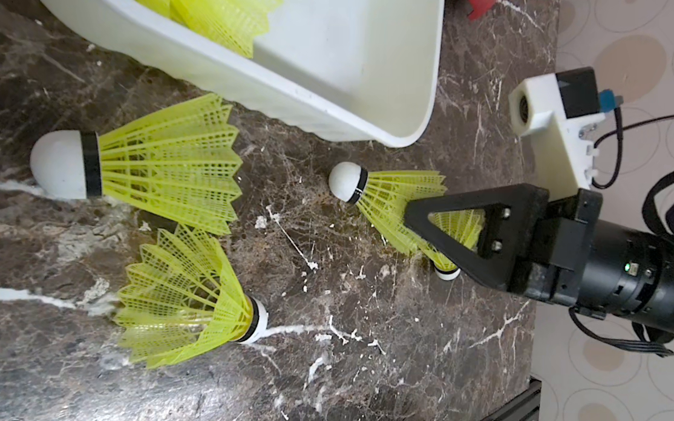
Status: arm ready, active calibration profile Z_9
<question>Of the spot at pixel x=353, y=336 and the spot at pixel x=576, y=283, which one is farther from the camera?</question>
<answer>The spot at pixel x=353, y=336</answer>
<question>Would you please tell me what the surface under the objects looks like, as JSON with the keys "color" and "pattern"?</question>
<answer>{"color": "dark brown-grey", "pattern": "marbled with white veins"}</answer>
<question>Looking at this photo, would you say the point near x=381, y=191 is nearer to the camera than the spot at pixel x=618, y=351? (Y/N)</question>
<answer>Y</answer>
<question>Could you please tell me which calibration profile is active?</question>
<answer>The active calibration profile is Z_9.</answer>
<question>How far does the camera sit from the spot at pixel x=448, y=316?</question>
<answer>46.0 cm</answer>
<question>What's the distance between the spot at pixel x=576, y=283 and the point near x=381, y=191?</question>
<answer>13.1 cm</answer>
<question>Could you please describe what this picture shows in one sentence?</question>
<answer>A black robotic gripper reaches over yellow shuttlecocks with white tips on a dark marbled surface, with a white container holding more yellow shuttlecock material nearby.</answer>
